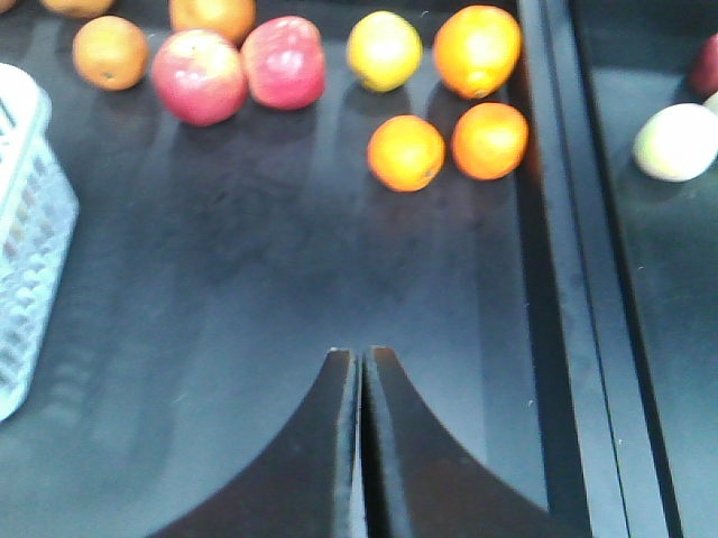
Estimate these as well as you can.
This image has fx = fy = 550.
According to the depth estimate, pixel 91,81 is 62 centimeters from the camera.
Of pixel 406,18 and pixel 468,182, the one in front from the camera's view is pixel 468,182.
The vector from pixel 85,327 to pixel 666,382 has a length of 51 centimeters.
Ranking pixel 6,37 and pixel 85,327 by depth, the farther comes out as pixel 6,37.
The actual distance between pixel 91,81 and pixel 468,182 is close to 43 centimeters.
